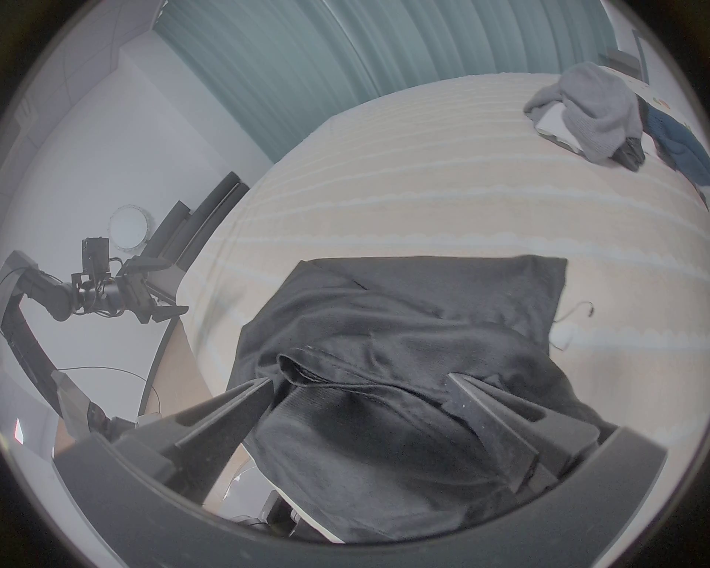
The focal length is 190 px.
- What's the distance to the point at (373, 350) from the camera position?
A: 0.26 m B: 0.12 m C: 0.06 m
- B
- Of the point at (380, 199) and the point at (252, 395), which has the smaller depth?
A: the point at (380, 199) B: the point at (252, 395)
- B
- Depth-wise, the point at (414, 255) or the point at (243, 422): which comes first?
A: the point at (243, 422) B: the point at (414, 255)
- A
